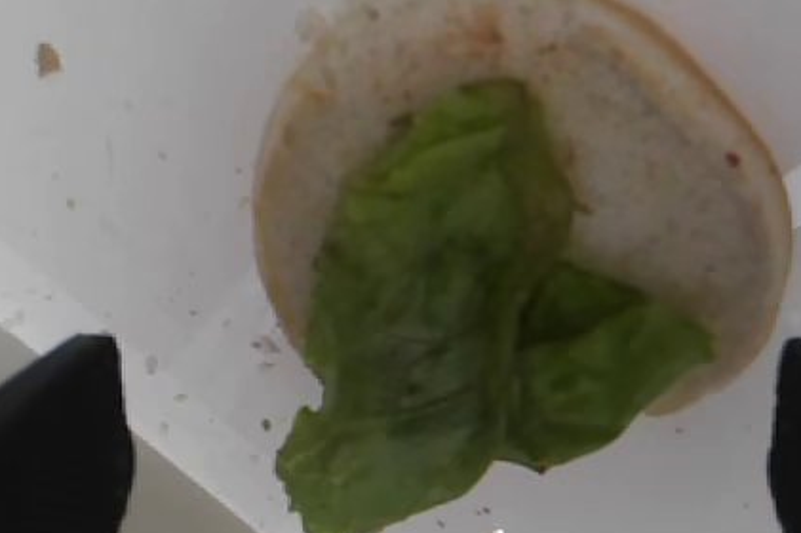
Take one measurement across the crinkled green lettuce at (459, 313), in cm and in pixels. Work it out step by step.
Physical span ≈ 6.2 cm
Endpoints: (282, 447), (570, 231)
Span in pixels = √((570 - 282)² + (447 - 231)²) = 360 px
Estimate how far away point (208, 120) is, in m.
0.17
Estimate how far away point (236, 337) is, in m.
0.19
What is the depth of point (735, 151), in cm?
13.8
